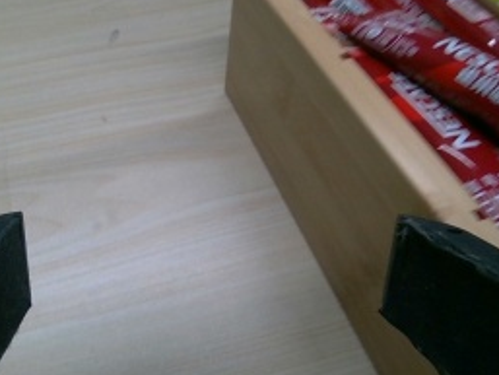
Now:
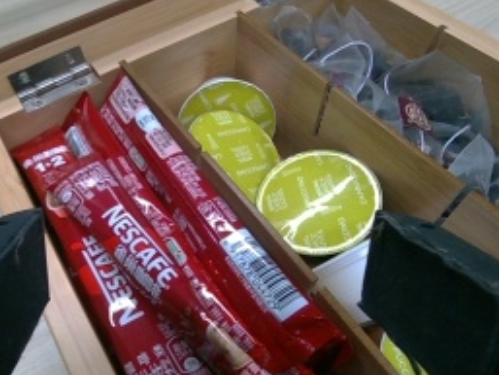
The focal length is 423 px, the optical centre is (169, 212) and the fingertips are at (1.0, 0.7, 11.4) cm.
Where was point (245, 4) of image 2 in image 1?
out of view
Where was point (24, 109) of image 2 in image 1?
out of view
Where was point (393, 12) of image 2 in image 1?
out of view
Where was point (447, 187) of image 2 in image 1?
out of view
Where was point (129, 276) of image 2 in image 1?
[471, 102]
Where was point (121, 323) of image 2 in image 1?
[455, 147]
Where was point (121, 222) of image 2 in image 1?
[464, 49]
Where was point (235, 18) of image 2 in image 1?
out of view
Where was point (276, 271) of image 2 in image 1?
out of view
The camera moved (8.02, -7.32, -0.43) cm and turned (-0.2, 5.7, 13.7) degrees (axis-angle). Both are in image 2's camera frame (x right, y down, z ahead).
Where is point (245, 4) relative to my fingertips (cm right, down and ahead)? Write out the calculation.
In image 1: out of view, so can't triangulate
Depth ≈ 22.3 cm
Right of the camera = (x - centre x) × depth / focal length = (245 - 169) × 22.3 / 423 = 4.0 cm
Down from the camera = (y - centre y) × depth / focal length = (4 - 212) × 22.3 / 423 = -11.0 cm
Offset = (right, down, depth) - fingertips = (4.0, -11.0, 22.3) - (1.0, 0.7, 11.4) = (3.0, -11.7, 10.9) cm
Between the fingers? no
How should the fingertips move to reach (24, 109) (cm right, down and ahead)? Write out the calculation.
In image 1: out of view, so can't triangulate
Depth ≈ 19.5 cm
Right of the camera = (x - centre x) × depth / focal length = (24 - 169) × 19.5 / 423 = -6.7 cm
Down from the camera = (y - centre y) × depth / focal length = (109 - 212) × 19.5 / 423 = -4.7 cm
Offset = (right, down, depth) - fingertips = (-6.7, -4.7, 19.5) - (1.0, 0.7, 11.4) = (-7.7, -5.4, 8.1) cm
Between the fingers? no
